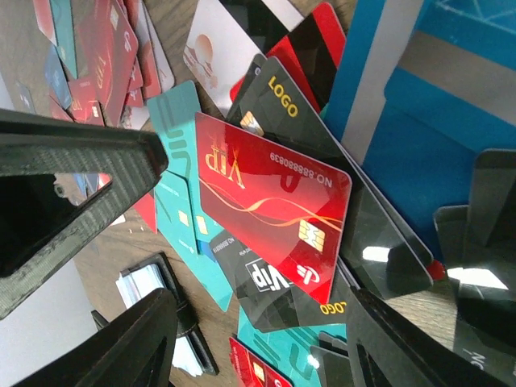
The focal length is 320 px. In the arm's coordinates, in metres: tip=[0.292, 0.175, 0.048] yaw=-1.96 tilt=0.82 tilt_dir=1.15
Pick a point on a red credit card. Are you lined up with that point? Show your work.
Red credit card: at (275, 197)
Where the gripper would land if it went straight down: (317, 268)
Offset right in the image ≈ -0.021 m
Offset up in the image ≈ 0.020 m
Image right, in the arm's axes = (cos(yaw), sin(yaw)) = (cos(-1.96), sin(-1.96)) = (-0.379, -0.925)
Image up, in the arm's axes = (-sin(yaw), cos(yaw)) = (0.925, -0.379)
Move = offset right × image right + offset up × image up = -0.021 × (-0.379, -0.925) + 0.020 × (0.925, -0.379) = (0.026, 0.012) m
Target = tip + move = (0.292, 0.175) + (0.026, 0.012) = (0.318, 0.187) m
Length of the move = √(0.026² + 0.012²) = 0.029 m
Lined up (within 0.02 m)? 0.029 ≥ 0.02, so no
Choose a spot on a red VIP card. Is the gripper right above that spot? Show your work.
Red VIP card: at (310, 52)
Where the gripper would land if it went straight down: (317, 268)
Offset right in the image ≈ -0.013 m
Offset up in the image ≈ 0.070 m
Image right, in the arm's axes = (cos(yaw), sin(yaw)) = (cos(-1.96), sin(-1.96)) = (-0.379, -0.925)
Image up, in the arm's axes = (-sin(yaw), cos(yaw)) = (0.925, -0.379)
Move = offset right × image right + offset up × image up = -0.013 × (-0.379, -0.925) + 0.070 × (0.925, -0.379) = (0.070, -0.015) m
Target = tip + move = (0.292, 0.175) + (0.070, -0.015) = (0.362, 0.160) m
Length of the move = √(0.070² + (-0.015)²) = 0.072 m
Lined up (within 0.02 m)? 0.072 ≥ 0.02, so no
